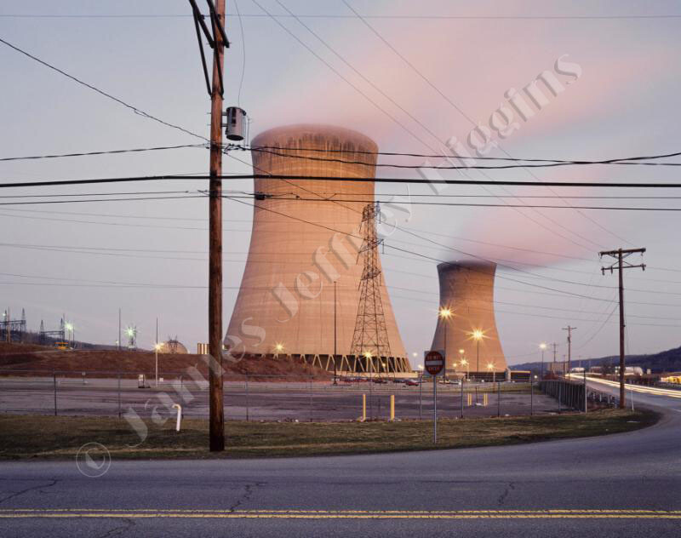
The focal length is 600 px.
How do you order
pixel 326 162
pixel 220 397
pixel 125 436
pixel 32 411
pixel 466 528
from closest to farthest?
pixel 466 528, pixel 220 397, pixel 125 436, pixel 32 411, pixel 326 162

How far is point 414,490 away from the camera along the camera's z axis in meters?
7.72

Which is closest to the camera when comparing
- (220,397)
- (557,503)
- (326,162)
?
(557,503)

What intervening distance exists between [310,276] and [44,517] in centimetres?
4848

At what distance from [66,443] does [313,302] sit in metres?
43.3

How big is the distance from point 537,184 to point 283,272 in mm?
39651

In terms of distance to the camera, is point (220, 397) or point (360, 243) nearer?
point (220, 397)

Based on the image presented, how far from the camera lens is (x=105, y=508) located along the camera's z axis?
21.7ft

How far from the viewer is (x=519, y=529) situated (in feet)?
19.2

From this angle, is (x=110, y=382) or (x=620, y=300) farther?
(x=110, y=382)

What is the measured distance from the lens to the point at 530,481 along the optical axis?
8445 mm

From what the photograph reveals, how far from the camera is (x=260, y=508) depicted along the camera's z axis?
261 inches

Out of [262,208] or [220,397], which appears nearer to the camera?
[220,397]

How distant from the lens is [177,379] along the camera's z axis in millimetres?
60875

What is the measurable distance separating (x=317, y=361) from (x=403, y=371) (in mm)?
11984

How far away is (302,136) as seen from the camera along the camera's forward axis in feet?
185

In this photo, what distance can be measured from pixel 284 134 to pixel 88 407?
113ft

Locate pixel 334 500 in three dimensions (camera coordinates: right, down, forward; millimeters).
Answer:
(-75, 2726, 7008)

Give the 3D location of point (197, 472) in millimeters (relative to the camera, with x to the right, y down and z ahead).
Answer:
(-2228, 3167, 9266)

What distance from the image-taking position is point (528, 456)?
38.5ft

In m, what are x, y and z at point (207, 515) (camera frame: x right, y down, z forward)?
(-1.41, 2.61, 6.32)

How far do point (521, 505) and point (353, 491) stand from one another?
2059mm

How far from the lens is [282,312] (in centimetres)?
5666
